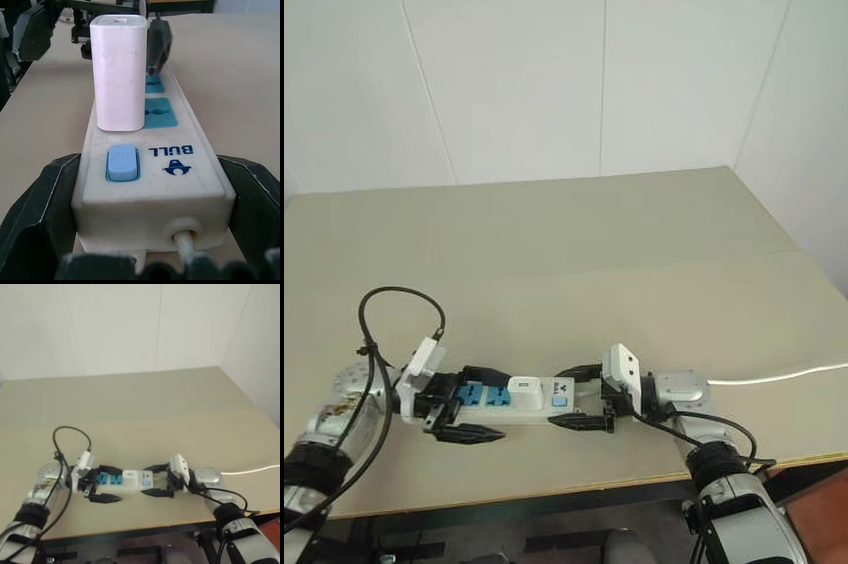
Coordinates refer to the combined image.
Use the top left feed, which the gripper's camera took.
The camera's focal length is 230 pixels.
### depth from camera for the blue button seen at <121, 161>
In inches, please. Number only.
3

